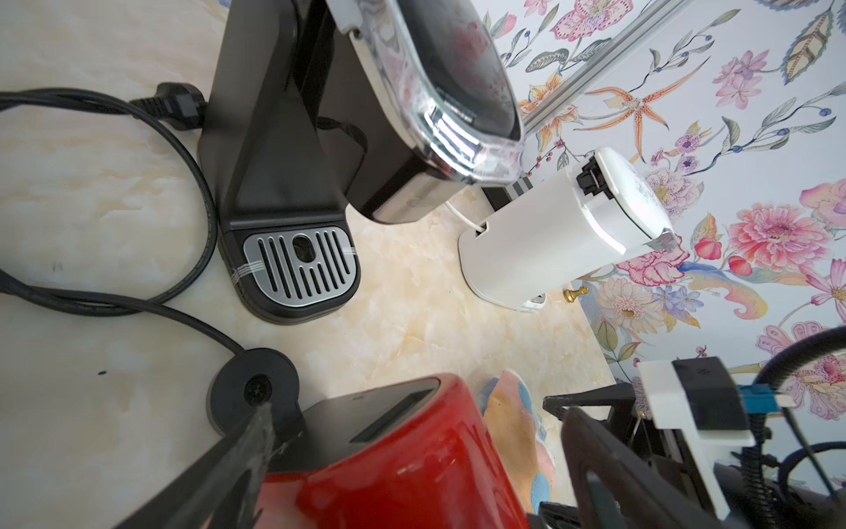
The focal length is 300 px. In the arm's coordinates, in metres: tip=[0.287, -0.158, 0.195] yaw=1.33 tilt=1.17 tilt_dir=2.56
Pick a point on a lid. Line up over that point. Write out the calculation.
Lid: at (636, 197)
Spot straight below the gripper: (261, 449)
Error right in the image ~ 0.270 m
Error up in the image ~ 0.219 m
Image right, in the arm's axes = (cos(yaw), sin(yaw)) = (cos(1.33), sin(1.33)) = (0.238, 0.971)
Image up, in the arm's axes = (-sin(yaw), cos(yaw)) = (-0.971, 0.238)
Move = error right * image right + error up * image up = 0.270 * (0.238, 0.971) + 0.219 * (-0.971, 0.238) = (-0.148, 0.314) m
Goal = tip + move = (0.287, -0.158) + (-0.148, 0.314) = (0.139, 0.156) m
Distance to move = sqrt((-0.148)**2 + 0.314**2) = 0.347 m
Lined up before moving (within 0.02 m)? 0.347 >= 0.02, so no
